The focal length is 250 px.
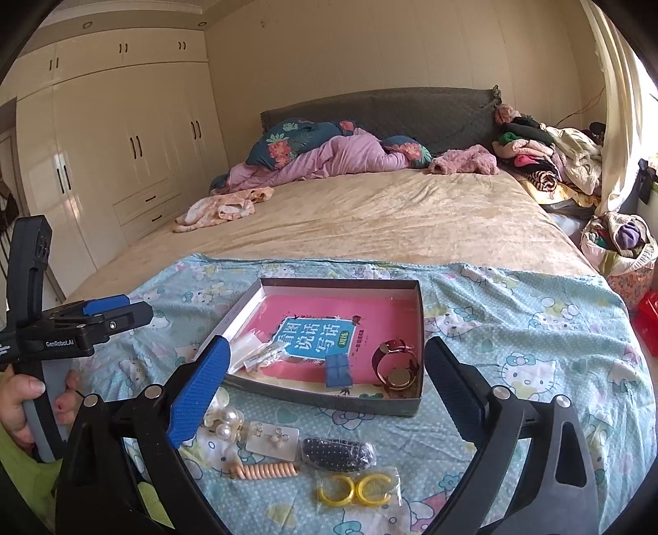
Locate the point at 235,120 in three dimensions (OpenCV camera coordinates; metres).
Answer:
(-1.044, -1.713, 2.388)

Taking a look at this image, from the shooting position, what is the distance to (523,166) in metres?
1.092

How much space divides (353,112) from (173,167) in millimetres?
1804

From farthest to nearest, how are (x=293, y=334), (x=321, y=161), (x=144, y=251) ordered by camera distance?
1. (x=321, y=161)
2. (x=144, y=251)
3. (x=293, y=334)

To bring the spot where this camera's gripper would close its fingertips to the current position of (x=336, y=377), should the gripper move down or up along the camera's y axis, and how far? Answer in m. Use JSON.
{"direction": "down", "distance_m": 0.088}

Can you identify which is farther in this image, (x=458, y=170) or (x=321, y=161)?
(x=321, y=161)

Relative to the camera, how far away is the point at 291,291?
47.7 centimetres

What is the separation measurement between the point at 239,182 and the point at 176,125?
4.829ft

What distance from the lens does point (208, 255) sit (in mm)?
727

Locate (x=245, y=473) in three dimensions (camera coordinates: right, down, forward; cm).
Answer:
(-8.6, 21.5, 19.2)

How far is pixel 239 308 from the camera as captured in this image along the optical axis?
42.3cm

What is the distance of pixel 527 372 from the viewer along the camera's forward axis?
231mm

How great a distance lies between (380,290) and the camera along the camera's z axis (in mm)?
427

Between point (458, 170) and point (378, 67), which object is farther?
point (378, 67)

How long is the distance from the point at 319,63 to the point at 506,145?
177.8cm

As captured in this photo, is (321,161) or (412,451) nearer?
(412,451)

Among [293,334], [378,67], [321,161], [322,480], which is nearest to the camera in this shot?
[322,480]

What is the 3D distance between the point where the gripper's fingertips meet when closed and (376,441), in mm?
183

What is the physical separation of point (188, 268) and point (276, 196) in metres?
0.741

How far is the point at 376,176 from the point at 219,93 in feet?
7.813

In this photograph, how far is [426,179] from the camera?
113.7cm

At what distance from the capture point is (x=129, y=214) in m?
1.707

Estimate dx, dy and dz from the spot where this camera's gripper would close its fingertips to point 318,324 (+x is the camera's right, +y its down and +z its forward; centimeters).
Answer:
(-1.5, 4.9, 26.8)

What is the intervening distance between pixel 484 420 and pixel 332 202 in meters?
0.996

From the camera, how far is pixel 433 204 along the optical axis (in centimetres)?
81.5

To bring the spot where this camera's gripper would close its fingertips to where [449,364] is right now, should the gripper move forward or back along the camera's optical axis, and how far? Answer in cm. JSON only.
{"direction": "back", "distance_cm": 4.2}

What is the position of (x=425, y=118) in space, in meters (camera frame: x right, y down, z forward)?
(0.756, -1.163, 1.581)
